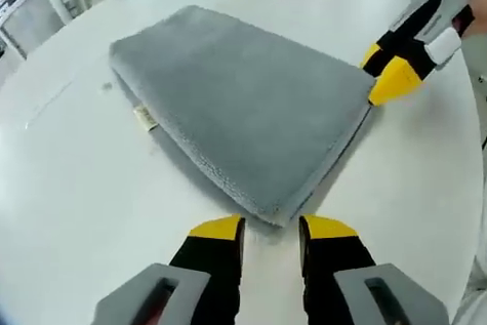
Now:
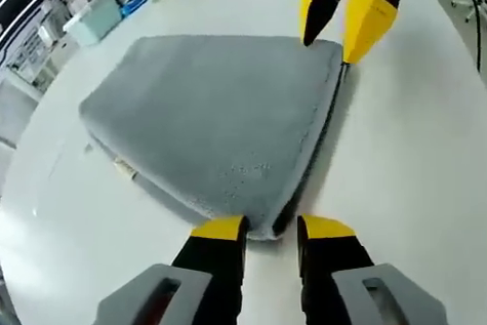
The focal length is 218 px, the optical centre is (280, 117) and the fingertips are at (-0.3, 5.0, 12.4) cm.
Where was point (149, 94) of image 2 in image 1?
[190, 60]
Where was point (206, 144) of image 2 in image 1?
[238, 124]
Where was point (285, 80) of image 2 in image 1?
[321, 95]
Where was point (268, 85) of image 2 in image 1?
[305, 94]
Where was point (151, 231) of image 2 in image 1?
[155, 186]
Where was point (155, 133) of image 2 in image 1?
[188, 97]
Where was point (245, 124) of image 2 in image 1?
[278, 119]
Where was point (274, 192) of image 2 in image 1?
[293, 187]
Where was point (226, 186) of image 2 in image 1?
[247, 166]
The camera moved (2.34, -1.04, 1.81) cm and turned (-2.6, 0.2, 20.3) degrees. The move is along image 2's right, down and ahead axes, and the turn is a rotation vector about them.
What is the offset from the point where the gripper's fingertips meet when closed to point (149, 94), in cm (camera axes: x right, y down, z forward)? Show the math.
Match in image 1: (190, 60)
Lens distortion: too large to triangulate
Depth ≈ 20.4 cm
Right of the camera ≈ -14.2 cm
Down from the camera ≈ -2.5 cm
From the fingertips = (right, down, depth) − fingertips = (-14.2, -2.5, 20.4) − (-0.3, 5.0, 12.4) = (-13.9, -7.5, 8.0) cm
Is that point where the fingertips would close? no
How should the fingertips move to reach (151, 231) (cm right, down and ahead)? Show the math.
Match in image 1: (155, 186)
Lens distortion: too large to triangulate
Depth ≈ 13.1 cm
Right of the camera ≈ -10.1 cm
Down from the camera ≈ 8.9 cm
From the fingertips = (right, down, depth) − fingertips = (-10.1, 8.9, 13.1) − (-0.3, 5.0, 12.4) = (-9.8, 3.9, 0.7) cm
Is that point where the fingertips would close? no
